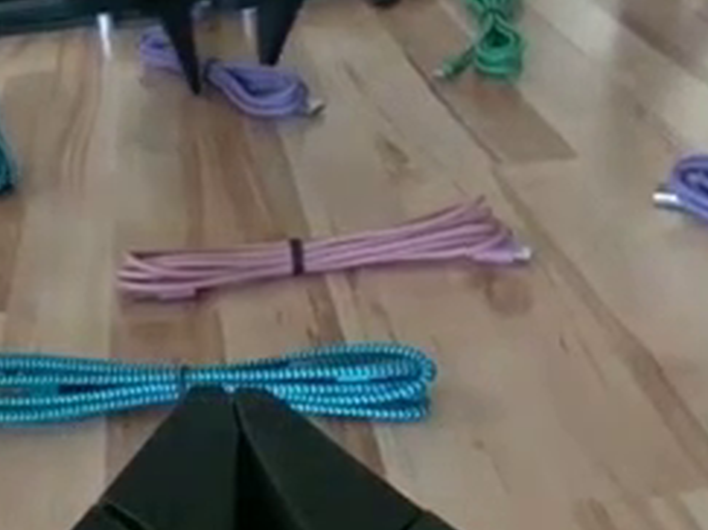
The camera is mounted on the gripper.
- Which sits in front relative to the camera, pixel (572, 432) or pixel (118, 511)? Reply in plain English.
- Pixel (118, 511) is the nearer one.
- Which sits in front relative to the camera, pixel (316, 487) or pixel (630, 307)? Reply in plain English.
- Pixel (316, 487) is the nearer one.
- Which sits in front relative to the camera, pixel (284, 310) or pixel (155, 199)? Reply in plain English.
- Pixel (284, 310) is the nearer one.
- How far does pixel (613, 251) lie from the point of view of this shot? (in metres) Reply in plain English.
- Pixel (613, 251) sits about 0.406 m away.
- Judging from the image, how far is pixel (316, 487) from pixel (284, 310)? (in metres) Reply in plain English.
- 0.297 m or so.
